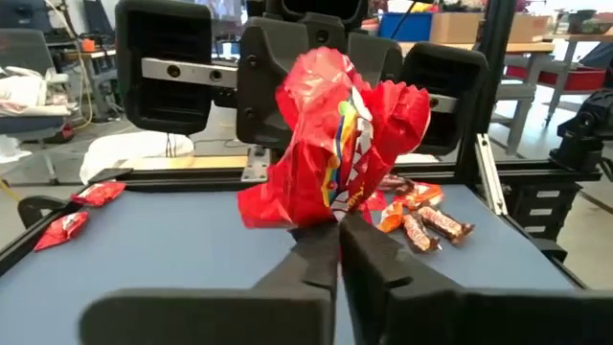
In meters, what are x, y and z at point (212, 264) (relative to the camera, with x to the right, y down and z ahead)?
(-0.129, 0.120, 0.414)

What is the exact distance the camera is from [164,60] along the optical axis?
149mm

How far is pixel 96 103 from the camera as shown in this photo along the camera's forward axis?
369.7cm

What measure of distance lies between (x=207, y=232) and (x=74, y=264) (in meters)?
0.175

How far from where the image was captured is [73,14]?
3.792 metres

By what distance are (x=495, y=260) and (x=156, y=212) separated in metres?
0.529

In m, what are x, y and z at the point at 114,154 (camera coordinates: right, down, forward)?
(-0.899, -0.095, 1.422)

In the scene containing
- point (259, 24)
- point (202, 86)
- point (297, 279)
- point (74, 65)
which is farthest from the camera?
point (74, 65)

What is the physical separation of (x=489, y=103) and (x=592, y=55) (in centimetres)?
404.4

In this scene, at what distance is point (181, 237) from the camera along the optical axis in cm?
46.8

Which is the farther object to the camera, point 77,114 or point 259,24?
point 77,114

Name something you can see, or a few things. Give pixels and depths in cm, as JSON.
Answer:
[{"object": "red wrapper", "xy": [326, 213], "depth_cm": 9.4}]

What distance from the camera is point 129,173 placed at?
634 mm

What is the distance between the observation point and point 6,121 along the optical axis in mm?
2296

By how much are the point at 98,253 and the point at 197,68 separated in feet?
1.342

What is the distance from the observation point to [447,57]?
0.167 m

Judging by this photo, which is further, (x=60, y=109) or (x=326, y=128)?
(x=60, y=109)

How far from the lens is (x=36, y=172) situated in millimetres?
2625
